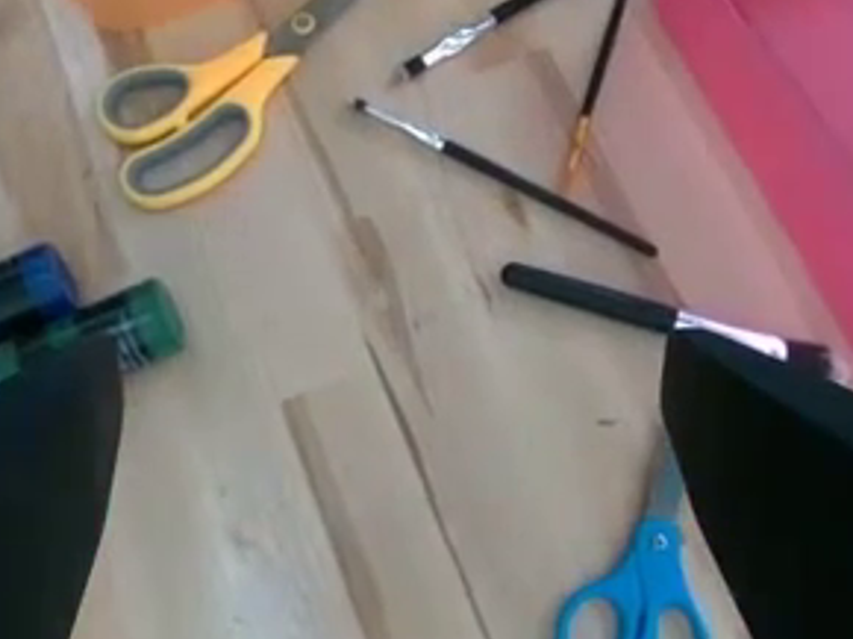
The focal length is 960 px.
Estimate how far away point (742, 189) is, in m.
0.424
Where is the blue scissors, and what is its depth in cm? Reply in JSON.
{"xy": [639, 590], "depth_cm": 36.7}
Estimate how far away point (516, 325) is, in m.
0.412
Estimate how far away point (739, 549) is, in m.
0.092
